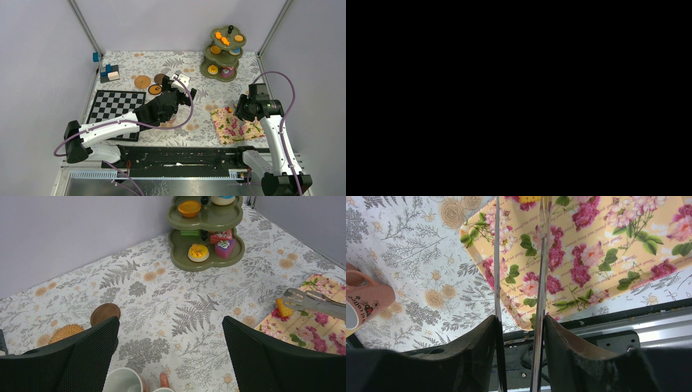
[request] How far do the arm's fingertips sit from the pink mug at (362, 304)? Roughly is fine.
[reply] 12 in
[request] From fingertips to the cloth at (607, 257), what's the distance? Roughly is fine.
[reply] 7 in
